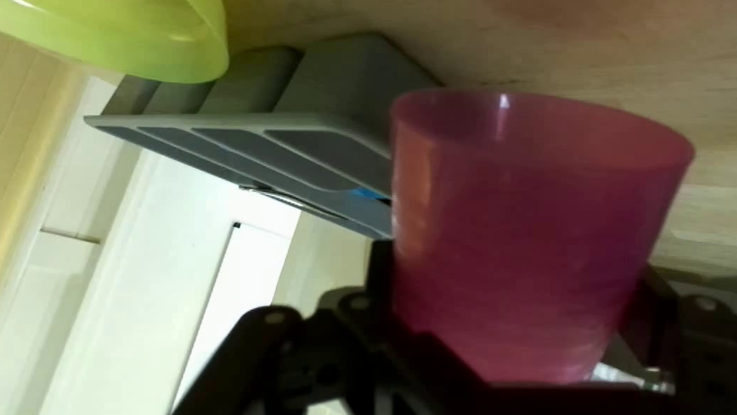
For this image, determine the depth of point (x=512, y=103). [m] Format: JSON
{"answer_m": 0.161}
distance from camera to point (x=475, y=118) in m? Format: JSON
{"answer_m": 0.160}
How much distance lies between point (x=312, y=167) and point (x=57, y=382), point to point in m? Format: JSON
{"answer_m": 1.620}
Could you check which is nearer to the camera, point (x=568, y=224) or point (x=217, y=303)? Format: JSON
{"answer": "point (x=568, y=224)"}
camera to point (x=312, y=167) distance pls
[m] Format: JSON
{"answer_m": 0.305}
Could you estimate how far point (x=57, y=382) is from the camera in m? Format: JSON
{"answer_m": 1.565}
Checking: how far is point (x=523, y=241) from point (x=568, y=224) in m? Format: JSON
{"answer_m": 0.010}
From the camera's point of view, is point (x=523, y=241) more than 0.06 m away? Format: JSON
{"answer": true}
